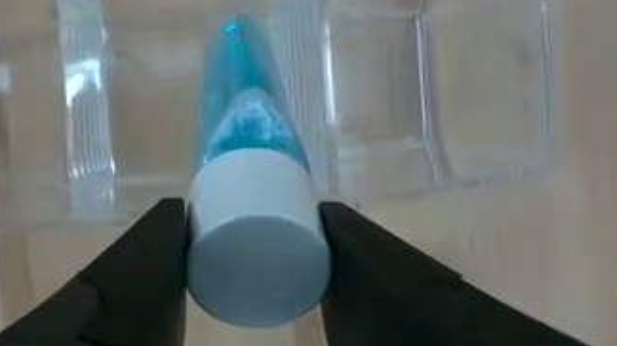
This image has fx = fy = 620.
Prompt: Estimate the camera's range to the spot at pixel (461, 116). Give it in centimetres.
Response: Maybe 24.8 centimetres.

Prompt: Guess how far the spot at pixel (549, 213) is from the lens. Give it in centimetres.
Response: About 25.8 centimetres.

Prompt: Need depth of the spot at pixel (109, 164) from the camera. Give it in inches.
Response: The depth is 8.8 inches.

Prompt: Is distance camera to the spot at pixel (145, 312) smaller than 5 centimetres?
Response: No

